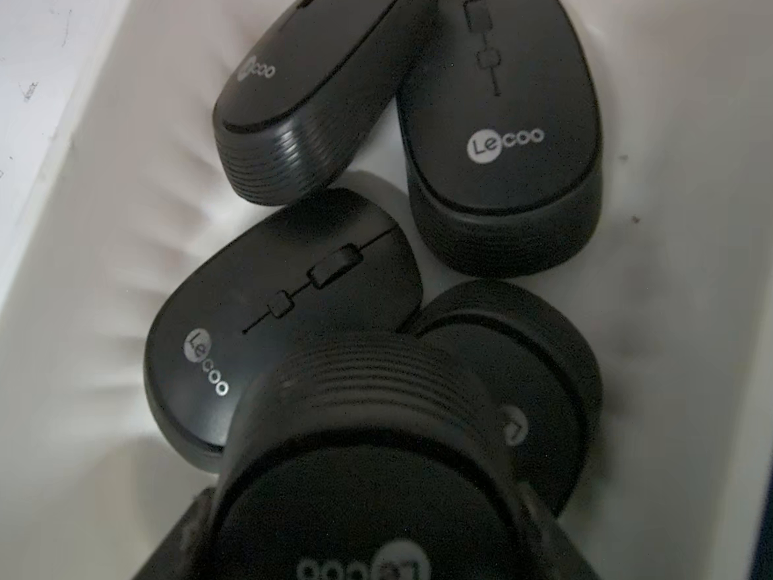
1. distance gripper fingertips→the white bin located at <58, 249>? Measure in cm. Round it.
10 centimetres.
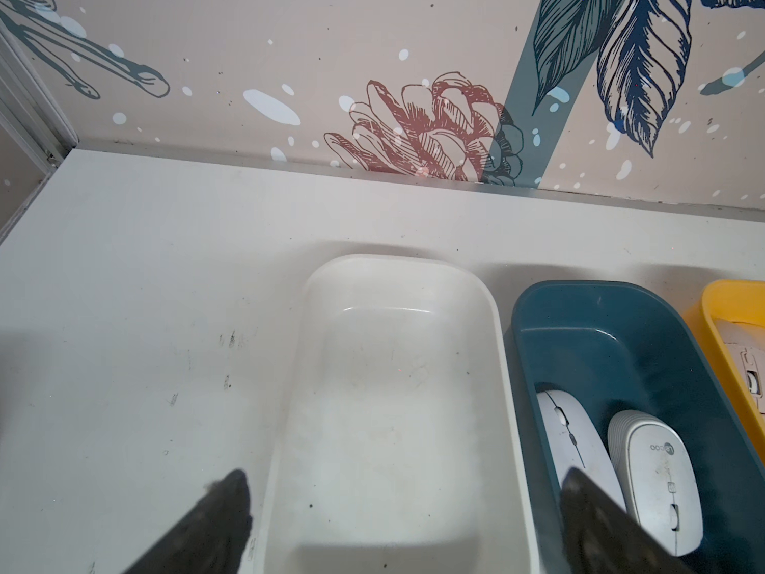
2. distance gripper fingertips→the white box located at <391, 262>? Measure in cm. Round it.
22 centimetres.
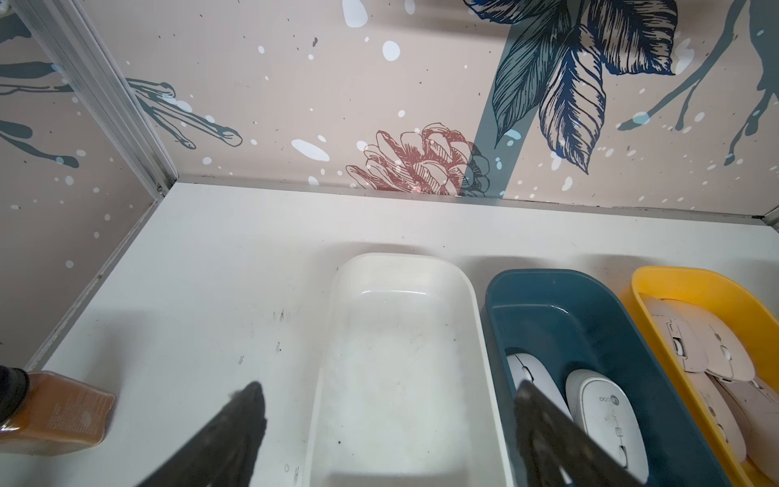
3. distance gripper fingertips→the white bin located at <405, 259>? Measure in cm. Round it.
25 centimetres.
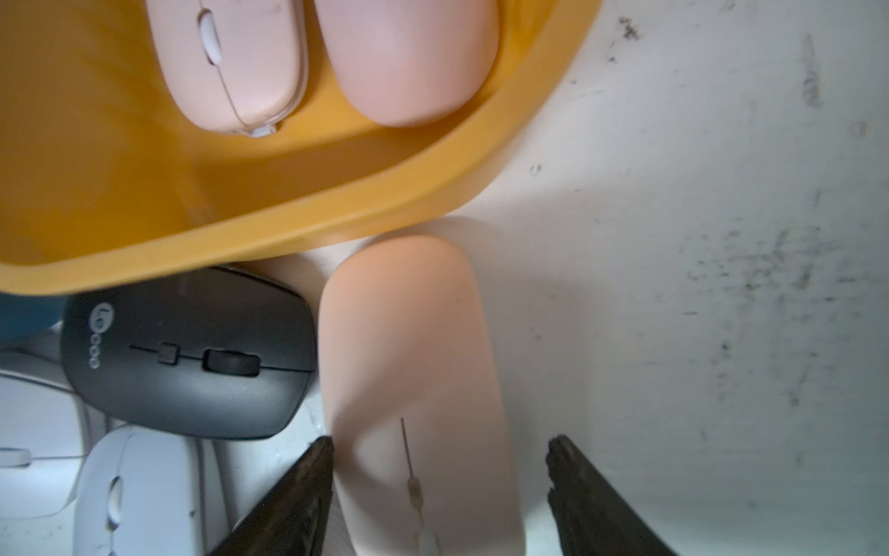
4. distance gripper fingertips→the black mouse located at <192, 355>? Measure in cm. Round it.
9 centimetres.
